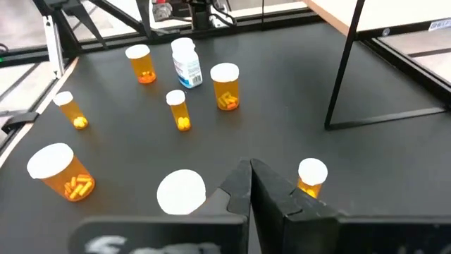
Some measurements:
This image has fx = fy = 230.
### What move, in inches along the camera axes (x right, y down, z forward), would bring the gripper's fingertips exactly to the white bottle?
(-3.4, -5.9, 12.1)

